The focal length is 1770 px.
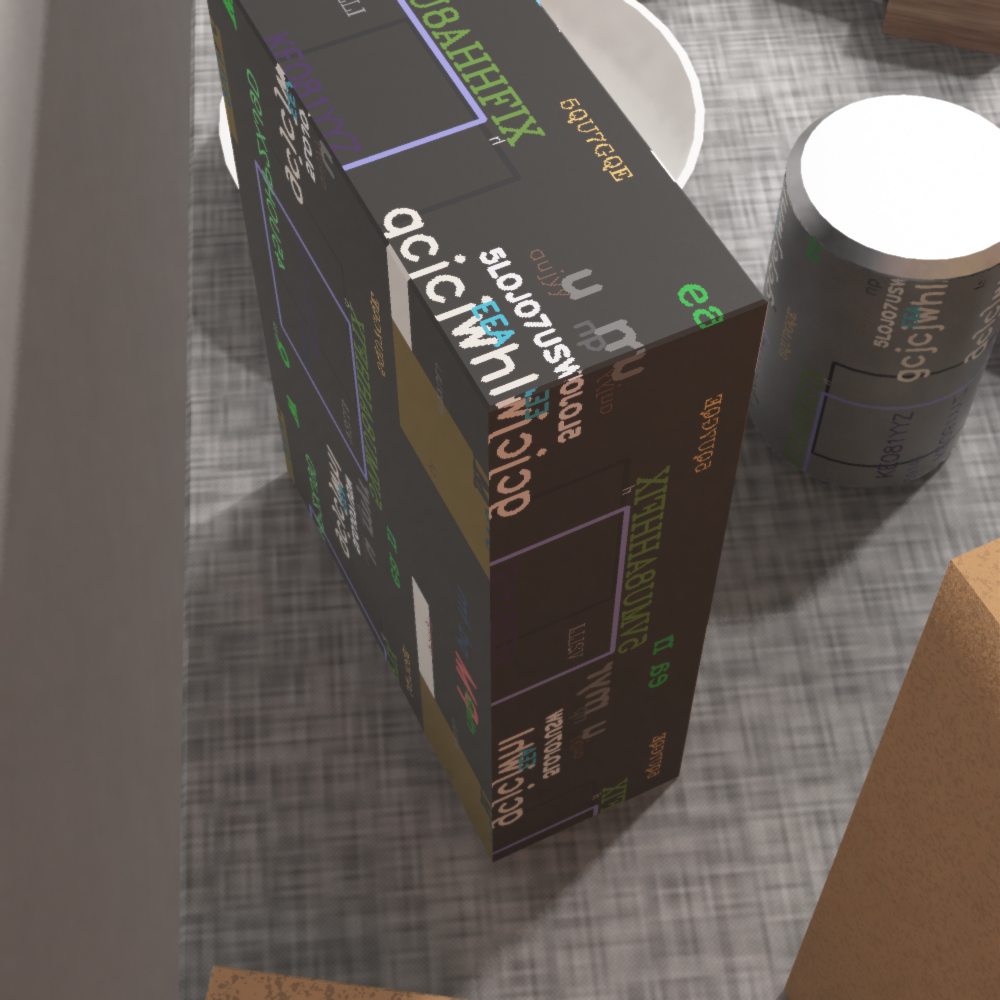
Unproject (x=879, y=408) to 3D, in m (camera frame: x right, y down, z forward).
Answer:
(0.117, -0.028, 0.544)

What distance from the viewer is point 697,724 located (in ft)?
1.753

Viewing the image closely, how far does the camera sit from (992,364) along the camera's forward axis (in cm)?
61.4

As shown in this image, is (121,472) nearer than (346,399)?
No

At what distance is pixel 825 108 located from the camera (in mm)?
686

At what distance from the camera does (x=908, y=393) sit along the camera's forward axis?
538 mm

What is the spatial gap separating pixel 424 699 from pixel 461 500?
0.145 metres

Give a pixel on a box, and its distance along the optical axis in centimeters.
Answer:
(495, 381), 33.6 centimeters

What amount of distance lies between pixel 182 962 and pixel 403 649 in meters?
0.107

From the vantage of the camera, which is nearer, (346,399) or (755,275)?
(346,399)

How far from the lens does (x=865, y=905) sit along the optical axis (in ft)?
1.334

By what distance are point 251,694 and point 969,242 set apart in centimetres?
25.0

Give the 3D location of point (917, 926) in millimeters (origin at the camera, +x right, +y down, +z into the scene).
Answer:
(90, 92, 383)

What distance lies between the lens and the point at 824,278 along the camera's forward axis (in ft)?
1.678

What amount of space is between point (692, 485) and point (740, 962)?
168mm

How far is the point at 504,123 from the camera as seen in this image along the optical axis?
376 millimetres

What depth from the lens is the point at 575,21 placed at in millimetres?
673

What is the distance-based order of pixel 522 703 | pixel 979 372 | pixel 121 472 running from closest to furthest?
pixel 522 703 → pixel 979 372 → pixel 121 472
